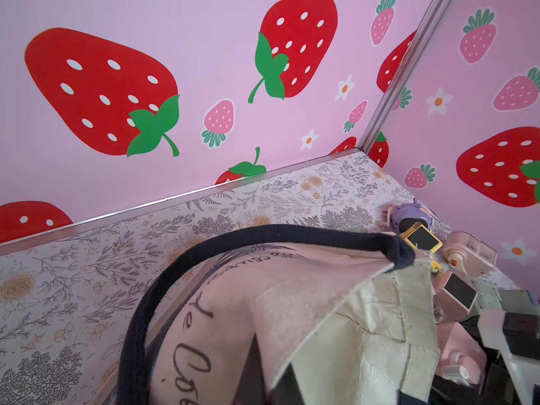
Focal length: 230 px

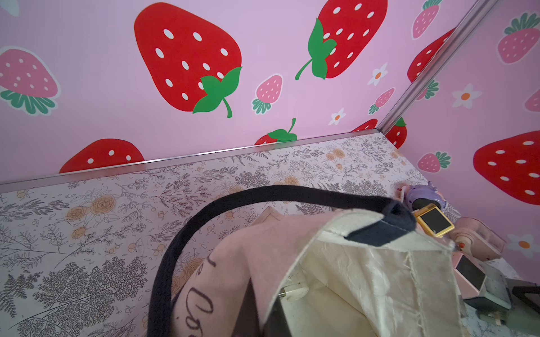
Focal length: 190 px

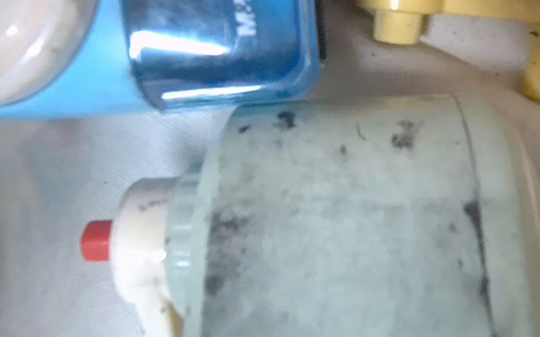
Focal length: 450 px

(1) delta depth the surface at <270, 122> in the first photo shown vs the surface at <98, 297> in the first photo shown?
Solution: approximately 17.2 centimeters
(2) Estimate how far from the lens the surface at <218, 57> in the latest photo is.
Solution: approximately 8.1 centimeters
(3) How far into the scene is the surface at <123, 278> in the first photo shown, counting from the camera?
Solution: approximately 36.9 centimeters
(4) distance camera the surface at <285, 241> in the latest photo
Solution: approximately 7.6 centimeters
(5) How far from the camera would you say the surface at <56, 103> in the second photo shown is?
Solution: approximately 30.2 centimeters
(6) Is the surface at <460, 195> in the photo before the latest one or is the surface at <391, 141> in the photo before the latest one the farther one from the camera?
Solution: the surface at <391, 141> in the photo before the latest one
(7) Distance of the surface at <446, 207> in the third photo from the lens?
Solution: approximately 7.2 centimeters
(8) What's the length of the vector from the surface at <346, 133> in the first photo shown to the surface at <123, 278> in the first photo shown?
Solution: approximately 64.8 centimeters
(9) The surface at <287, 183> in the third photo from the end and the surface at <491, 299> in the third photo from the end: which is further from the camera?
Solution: the surface at <287, 183> in the third photo from the end
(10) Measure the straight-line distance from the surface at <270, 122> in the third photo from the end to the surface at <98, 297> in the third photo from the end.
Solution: approximately 43.8 centimeters
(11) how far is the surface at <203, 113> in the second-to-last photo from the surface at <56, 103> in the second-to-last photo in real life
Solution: approximately 23.0 centimeters
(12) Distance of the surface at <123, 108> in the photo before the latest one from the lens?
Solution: approximately 34.7 centimeters
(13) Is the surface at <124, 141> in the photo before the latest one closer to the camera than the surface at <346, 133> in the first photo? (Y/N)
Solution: Y
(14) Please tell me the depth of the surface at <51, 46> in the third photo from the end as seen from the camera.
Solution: approximately 27.5 centimeters
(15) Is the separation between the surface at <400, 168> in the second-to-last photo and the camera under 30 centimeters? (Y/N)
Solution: N
